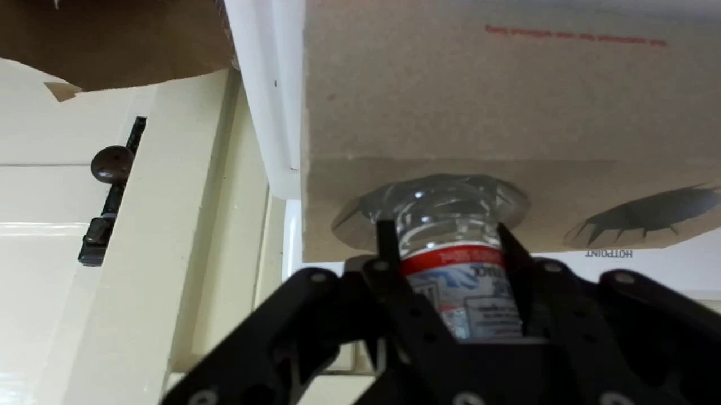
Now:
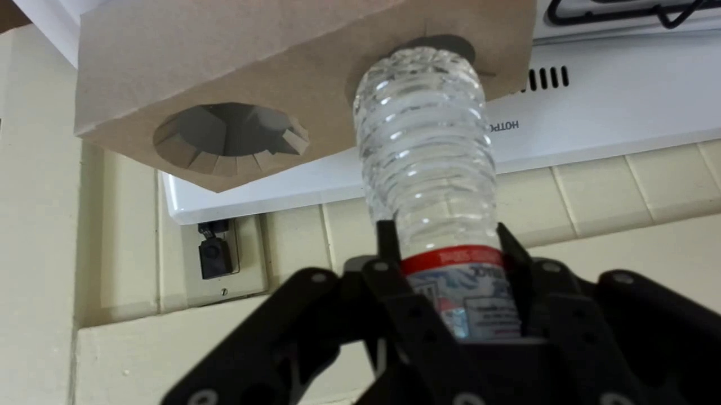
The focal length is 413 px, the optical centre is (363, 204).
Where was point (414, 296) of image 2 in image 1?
on the gripper
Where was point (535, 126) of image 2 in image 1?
[647, 261]
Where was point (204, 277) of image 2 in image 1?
hidden
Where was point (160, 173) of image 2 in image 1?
[267, 230]
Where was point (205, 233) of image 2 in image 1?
hidden
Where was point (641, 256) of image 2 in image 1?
out of view
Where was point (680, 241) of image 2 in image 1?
out of view
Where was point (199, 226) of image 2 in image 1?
hidden
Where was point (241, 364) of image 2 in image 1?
on the gripper
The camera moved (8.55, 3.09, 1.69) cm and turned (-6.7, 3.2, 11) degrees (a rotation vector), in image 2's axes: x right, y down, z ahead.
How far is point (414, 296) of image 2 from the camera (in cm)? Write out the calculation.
Same point in image 1: it moves with the camera, so can't triangulate
Estimated depth: about 10.3 cm
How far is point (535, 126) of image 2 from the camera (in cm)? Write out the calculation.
Same point in image 1: (647, 261)
Lens distortion: small
With the camera's turn undone = (647, 261) rotated by (6.7, -3.2, -11) degrees = (615, 161)
Shift in x = 615 - 535 = 80 px
Pixels from centre = 615 - 363 = 252 px
Depth = (focal length * move right - pixels from centre * move ahead) / shift = (413 * 8.55 - 252 * 1.69) / 80 = (3531.15 - 425.88) / 80 = 3105.27 / 80 = 38.8 cm
